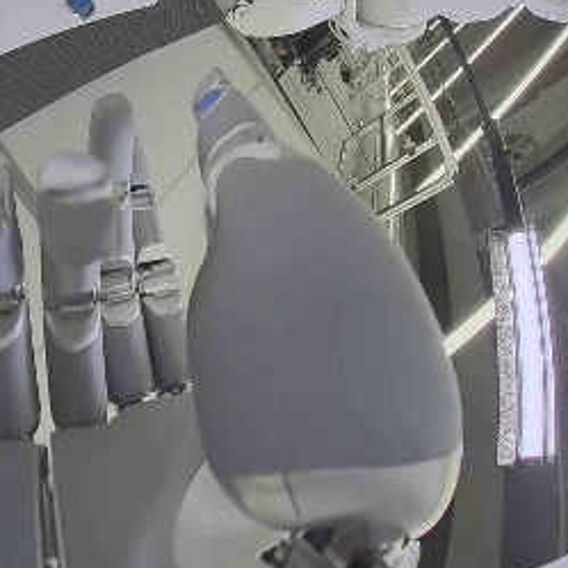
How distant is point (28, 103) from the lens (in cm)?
23.0

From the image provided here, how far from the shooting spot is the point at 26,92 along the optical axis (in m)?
0.21

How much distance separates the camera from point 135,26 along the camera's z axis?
1.040 ft

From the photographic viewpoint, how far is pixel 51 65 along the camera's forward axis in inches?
8.60
